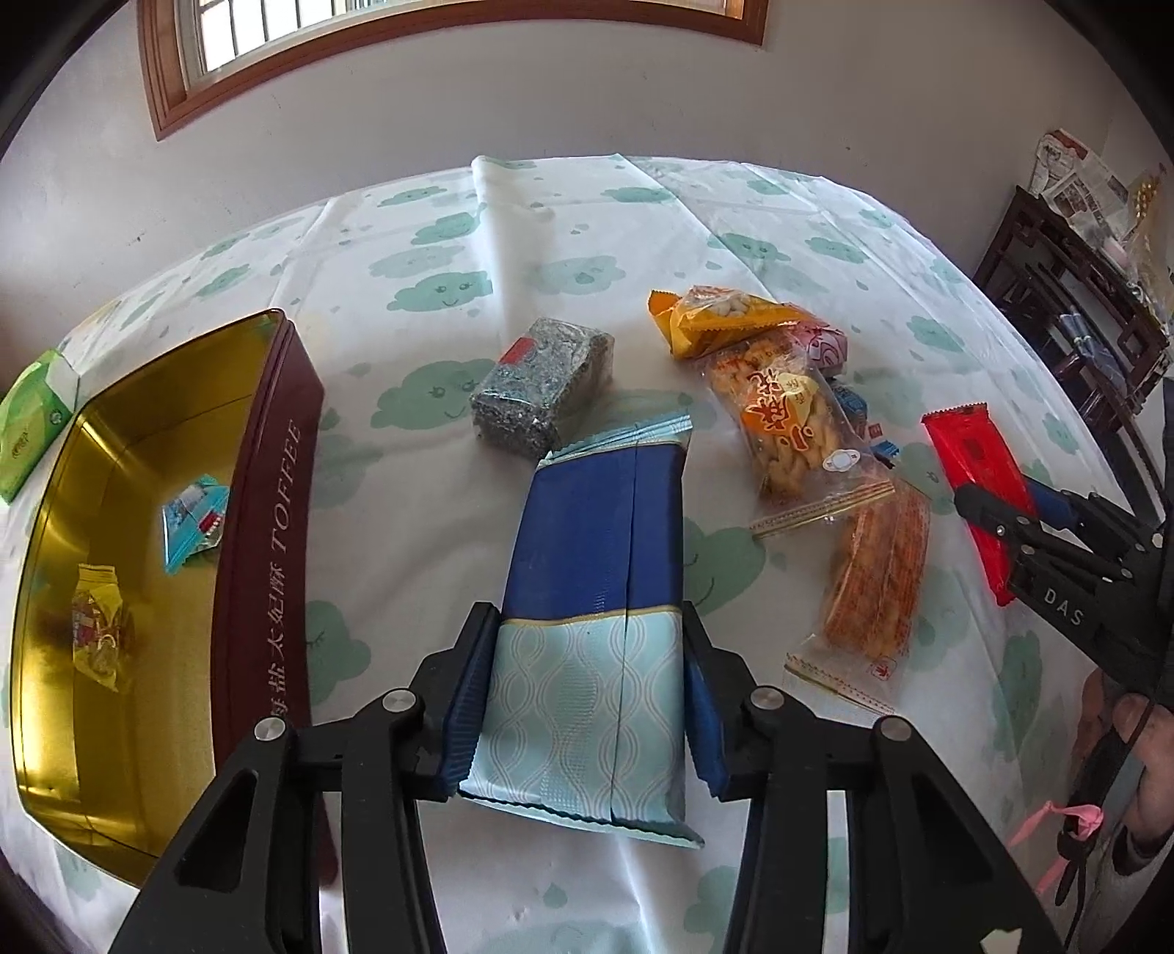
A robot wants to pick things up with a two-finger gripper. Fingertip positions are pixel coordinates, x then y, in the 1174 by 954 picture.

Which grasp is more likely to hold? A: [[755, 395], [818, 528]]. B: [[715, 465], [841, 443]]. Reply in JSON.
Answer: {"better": "B", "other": "too_narrow"}

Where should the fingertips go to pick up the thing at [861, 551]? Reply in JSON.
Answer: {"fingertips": [[715, 426], [854, 396]]}

